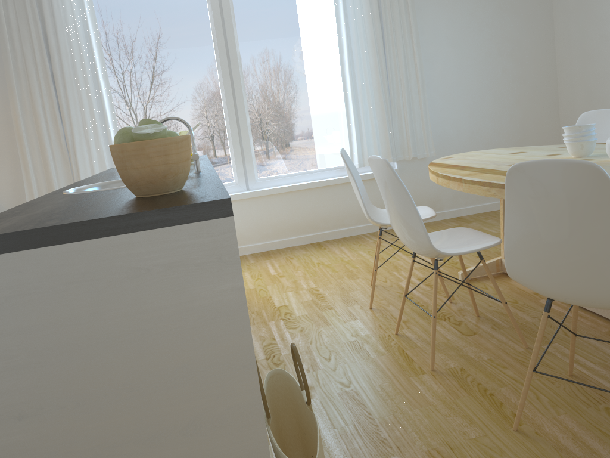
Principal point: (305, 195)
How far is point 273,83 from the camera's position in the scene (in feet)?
15.0

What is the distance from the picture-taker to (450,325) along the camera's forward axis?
2598 mm

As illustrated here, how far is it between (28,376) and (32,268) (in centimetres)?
22

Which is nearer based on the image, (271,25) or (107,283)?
(107,283)

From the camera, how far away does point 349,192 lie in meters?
4.74

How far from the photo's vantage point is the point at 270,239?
4.64 m

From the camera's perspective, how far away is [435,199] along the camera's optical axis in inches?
194

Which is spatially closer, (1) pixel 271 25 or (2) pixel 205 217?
(2) pixel 205 217

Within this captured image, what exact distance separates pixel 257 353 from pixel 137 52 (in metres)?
2.86

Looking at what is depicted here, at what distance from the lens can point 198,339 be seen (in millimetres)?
1125

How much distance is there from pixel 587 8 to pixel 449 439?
4.18 meters

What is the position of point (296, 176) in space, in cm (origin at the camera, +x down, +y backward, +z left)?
(-17, -469, 8)

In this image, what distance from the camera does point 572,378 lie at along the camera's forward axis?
199 centimetres

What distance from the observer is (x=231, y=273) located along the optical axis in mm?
1124

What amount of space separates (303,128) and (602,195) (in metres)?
3.48

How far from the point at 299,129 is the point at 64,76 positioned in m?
1.94

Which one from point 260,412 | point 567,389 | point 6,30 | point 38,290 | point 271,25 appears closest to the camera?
point 38,290

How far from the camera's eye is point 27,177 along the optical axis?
4.11 m

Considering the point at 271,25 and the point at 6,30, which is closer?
the point at 6,30

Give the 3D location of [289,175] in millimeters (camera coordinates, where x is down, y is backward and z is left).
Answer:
(-184, -4689, 135)

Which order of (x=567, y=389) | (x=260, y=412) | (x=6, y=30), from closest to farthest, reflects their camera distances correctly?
(x=260, y=412) → (x=567, y=389) → (x=6, y=30)

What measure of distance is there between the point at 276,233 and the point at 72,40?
88.5 inches

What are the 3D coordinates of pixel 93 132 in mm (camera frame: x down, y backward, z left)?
(-501, -4159, 1666)
